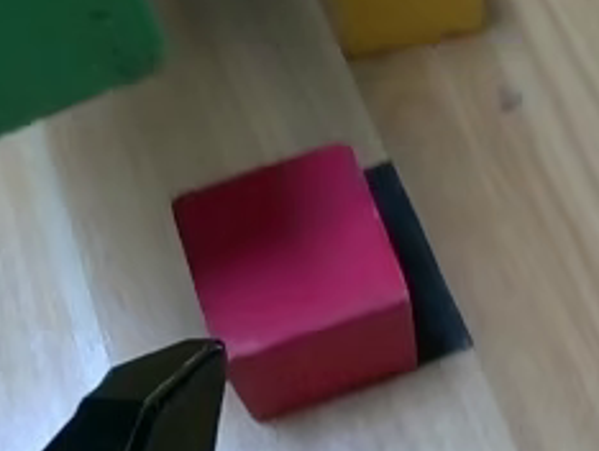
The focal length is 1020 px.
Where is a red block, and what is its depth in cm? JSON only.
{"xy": [300, 290], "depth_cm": 20.3}
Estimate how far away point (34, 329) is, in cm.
24.3
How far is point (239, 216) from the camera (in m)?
0.210
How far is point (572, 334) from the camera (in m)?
0.236
